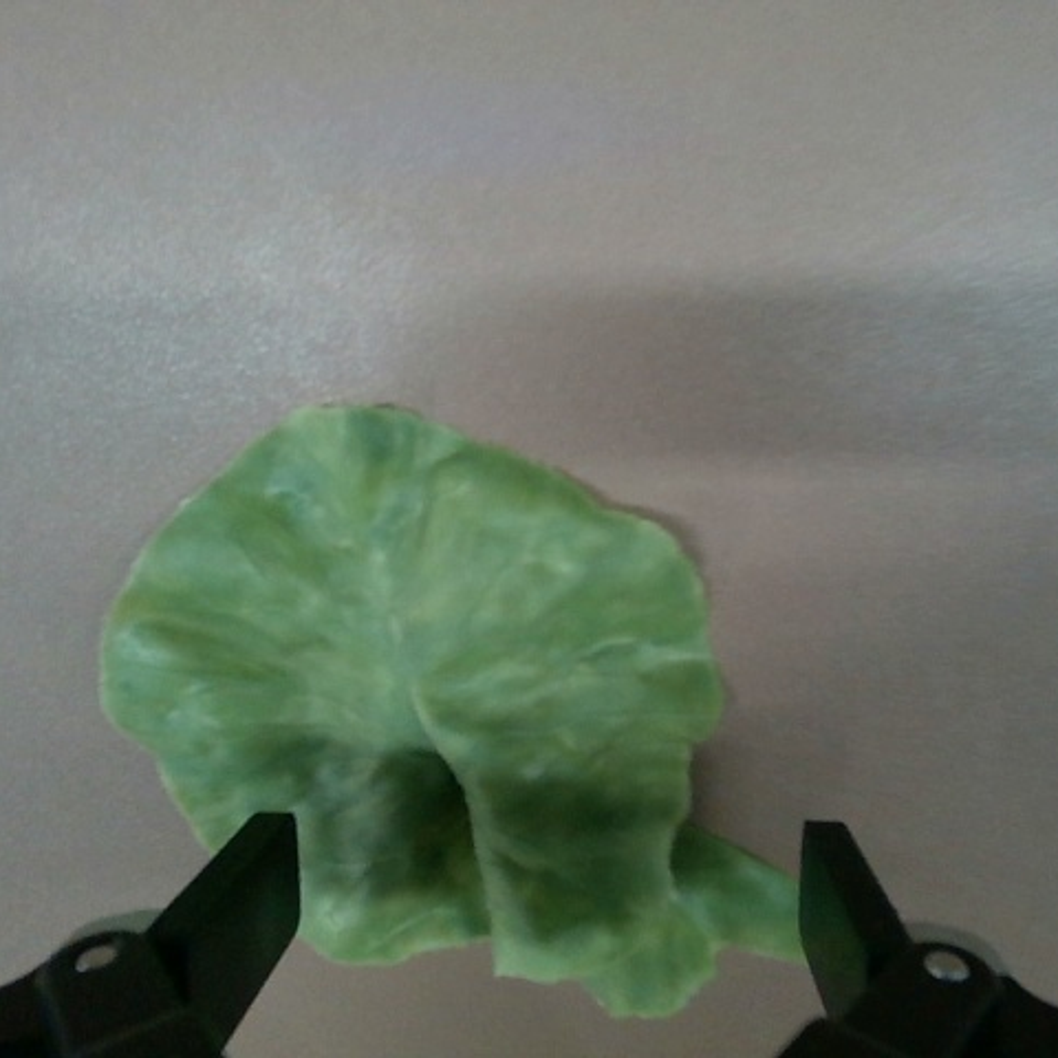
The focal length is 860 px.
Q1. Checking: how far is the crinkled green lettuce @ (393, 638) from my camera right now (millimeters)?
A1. Around 149mm.

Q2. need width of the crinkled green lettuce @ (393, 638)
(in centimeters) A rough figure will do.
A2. Approximately 13cm.

